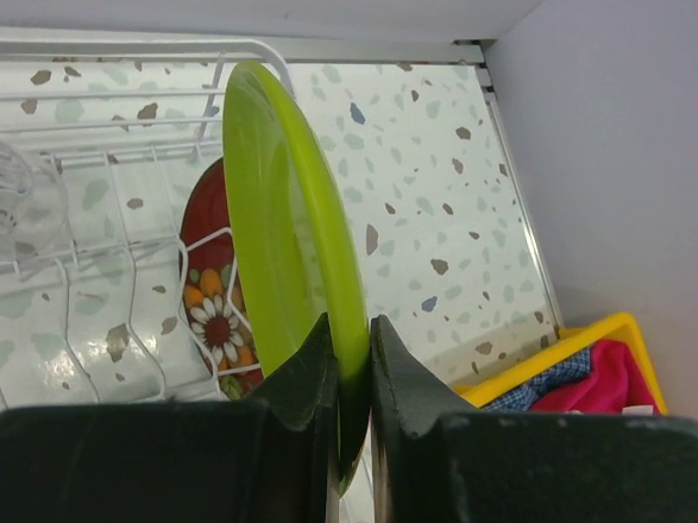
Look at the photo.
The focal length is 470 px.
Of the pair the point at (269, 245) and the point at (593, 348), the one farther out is the point at (593, 348).
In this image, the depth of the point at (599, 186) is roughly 47cm.
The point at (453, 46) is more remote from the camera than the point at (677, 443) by 50cm.
